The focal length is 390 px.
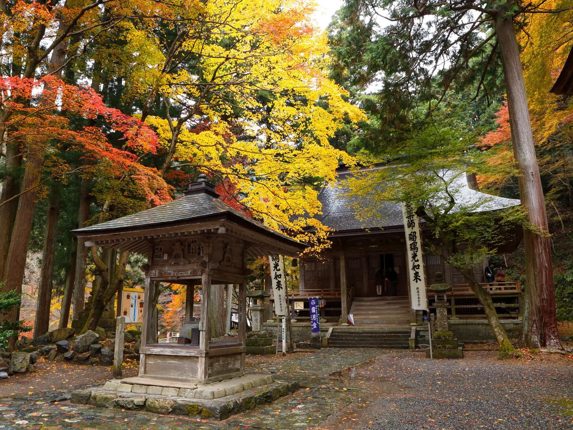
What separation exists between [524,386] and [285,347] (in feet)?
26.7

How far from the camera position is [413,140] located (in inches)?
462

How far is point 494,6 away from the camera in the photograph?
11285mm

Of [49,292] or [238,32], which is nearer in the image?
[238,32]

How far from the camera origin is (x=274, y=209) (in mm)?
12878

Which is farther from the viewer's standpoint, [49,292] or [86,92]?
[49,292]

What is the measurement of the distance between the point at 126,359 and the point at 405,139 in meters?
11.2

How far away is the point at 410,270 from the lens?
1425 centimetres

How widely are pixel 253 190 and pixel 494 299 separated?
10900 millimetres

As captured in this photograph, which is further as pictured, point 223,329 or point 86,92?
point 223,329

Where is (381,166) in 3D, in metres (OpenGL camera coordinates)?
(5.28, 2.71, -21.42)

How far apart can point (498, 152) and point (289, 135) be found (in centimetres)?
756

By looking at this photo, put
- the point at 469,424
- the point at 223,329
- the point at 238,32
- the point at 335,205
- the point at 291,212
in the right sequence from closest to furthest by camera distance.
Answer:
the point at 469,424 → the point at 238,32 → the point at 291,212 → the point at 223,329 → the point at 335,205

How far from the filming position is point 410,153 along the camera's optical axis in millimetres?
11970

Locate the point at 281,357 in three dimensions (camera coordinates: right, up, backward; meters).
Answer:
(-0.16, -4.68, -12.70)

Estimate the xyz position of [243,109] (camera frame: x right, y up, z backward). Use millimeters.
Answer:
(-1310, 3233, -11813)

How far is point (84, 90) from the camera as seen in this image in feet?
39.5

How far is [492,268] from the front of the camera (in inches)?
910

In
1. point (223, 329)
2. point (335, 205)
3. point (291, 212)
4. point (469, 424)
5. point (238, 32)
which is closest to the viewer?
point (469, 424)

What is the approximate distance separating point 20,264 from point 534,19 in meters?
18.6

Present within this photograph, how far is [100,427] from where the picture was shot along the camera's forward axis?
5.37 m

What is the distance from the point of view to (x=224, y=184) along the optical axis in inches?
548

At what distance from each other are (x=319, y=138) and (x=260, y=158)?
212 cm
